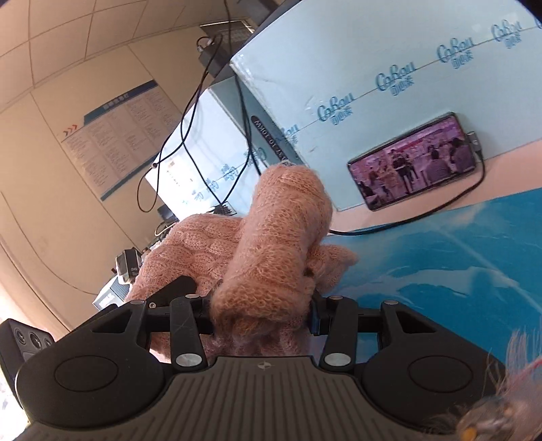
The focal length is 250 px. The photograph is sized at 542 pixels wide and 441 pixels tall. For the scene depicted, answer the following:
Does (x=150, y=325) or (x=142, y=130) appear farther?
(x=142, y=130)

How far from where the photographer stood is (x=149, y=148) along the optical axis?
2075 mm

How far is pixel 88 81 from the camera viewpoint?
5.617 feet

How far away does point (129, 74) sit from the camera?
198.9cm

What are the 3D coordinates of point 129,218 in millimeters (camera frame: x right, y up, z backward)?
(-1091, 63, -1890)

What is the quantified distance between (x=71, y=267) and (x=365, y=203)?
203.4 centimetres

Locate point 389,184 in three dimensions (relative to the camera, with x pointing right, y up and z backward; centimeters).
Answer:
(16.1, 5.3, -28.8)

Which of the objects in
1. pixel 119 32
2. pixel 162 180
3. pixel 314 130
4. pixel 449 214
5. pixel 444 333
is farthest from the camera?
pixel 119 32

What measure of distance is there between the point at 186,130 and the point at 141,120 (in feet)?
6.73

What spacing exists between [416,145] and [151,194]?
6.982 ft

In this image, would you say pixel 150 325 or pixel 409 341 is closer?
pixel 409 341

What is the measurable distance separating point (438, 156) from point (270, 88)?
22.8cm

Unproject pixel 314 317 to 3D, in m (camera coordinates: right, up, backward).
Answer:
(0.021, -0.036, -0.095)

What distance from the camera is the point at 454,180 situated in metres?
0.24

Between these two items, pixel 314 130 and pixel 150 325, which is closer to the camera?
pixel 150 325

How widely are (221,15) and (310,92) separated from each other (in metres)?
3.78

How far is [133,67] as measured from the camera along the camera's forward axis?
6.614 ft

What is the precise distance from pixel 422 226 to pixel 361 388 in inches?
9.31

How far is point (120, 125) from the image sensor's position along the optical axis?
1.91 meters

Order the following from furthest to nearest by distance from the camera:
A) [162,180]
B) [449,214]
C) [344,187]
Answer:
[162,180] → [344,187] → [449,214]

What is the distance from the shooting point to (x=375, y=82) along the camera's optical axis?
0.23 meters

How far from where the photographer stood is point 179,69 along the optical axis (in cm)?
235.9

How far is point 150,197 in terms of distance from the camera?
6.650 feet
